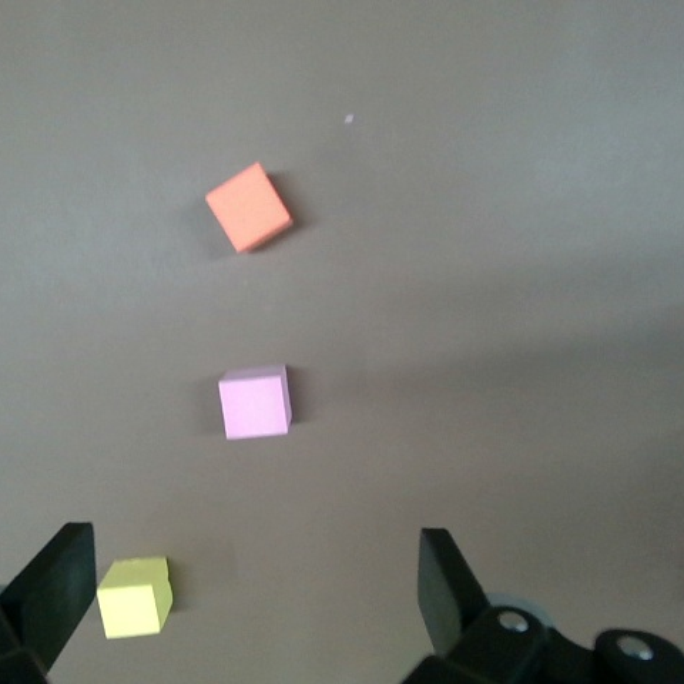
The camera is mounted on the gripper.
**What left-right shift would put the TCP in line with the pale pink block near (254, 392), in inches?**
From here, 1.1 inches left.

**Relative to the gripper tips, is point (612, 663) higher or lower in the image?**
Point (612, 663) is lower in the image.

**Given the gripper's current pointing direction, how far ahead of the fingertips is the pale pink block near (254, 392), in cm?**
Around 38.8 centimeters to go.

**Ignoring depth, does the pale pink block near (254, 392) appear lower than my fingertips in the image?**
No.

